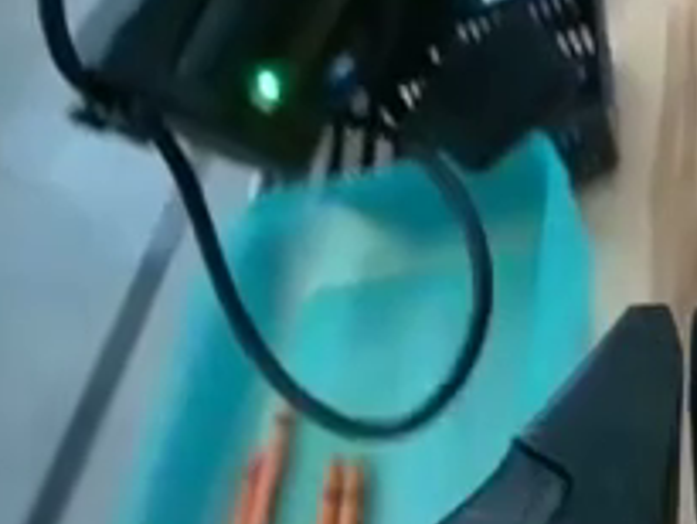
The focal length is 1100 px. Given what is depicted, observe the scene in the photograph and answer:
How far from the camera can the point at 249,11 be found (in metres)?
0.319

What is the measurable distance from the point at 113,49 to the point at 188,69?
0.77 inches

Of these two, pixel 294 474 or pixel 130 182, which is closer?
pixel 294 474

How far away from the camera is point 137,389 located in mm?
2001

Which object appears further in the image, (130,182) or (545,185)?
(130,182)

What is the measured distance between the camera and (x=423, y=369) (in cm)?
53.0

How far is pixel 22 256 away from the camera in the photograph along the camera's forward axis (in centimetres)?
242.8

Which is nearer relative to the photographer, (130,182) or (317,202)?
(317,202)

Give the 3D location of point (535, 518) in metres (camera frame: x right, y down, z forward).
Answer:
(0.011, 0.015, 0.065)

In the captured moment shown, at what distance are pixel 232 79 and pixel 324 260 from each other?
0.275 meters

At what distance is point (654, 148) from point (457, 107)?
15.7 centimetres

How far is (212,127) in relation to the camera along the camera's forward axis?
320 mm

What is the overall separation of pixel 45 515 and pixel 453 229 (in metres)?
1.545

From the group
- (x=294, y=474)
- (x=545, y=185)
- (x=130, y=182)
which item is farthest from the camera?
(x=130, y=182)

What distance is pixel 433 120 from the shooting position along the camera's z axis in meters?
0.417

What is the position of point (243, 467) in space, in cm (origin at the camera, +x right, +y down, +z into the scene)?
(-4.5, 9.5, 54.8)

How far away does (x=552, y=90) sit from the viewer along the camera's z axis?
41.8 cm

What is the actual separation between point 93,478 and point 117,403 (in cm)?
13.5

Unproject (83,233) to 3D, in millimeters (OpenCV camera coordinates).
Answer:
(-512, -65, 2369)

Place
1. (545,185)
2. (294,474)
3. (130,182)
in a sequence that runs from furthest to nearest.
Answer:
(130,182) → (294,474) → (545,185)

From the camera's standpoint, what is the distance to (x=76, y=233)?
237.7 cm

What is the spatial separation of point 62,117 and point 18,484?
37.85 inches

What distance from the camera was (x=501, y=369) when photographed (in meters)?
0.504
